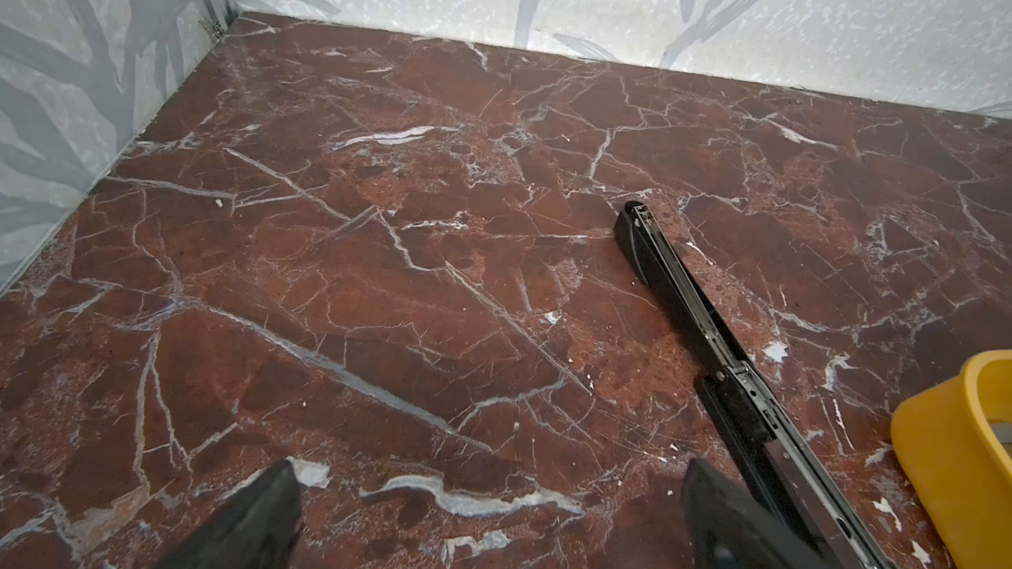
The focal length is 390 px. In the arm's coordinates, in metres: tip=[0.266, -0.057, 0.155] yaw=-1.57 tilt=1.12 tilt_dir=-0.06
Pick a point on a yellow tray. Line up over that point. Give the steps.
Yellow tray: at (945, 441)
Where the gripper would land: (453, 536)
Offset right in the picture ≈ 0.285 m
Offset up in the picture ≈ 0.040 m
Picture right, in the arm's axes = (cos(yaw), sin(yaw)) = (cos(-1.57), sin(-1.57)) = (0.001, -1.000)
Picture up, in the arm's axes = (-sin(yaw), cos(yaw)) = (1.000, 0.001)
Move = offset right × picture right + offset up × picture up = 0.285 × (0.001, -1.000) + 0.040 × (1.000, 0.001) = (0.040, -0.285) m
Target = tip + move = (0.266, -0.057) + (0.040, -0.285) = (0.306, -0.342) m
Length of the move = √(0.040² + (-0.285)²) = 0.288 m
Lined up before moving (within 0.02 m)? 0.288 ≥ 0.02, so no
